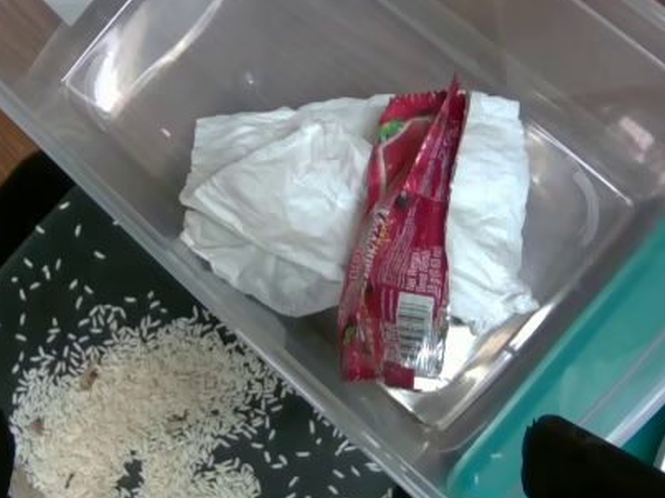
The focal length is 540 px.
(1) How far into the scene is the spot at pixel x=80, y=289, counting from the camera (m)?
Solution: 0.294 metres
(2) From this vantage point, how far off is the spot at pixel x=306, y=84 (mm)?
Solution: 303 millimetres
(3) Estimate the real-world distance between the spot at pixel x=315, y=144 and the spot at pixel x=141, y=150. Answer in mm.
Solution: 114 millimetres
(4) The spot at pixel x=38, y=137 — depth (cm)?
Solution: 19.9 centimetres
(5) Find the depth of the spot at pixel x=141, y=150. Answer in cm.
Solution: 29.5 centimetres
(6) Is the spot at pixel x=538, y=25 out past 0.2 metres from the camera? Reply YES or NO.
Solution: YES
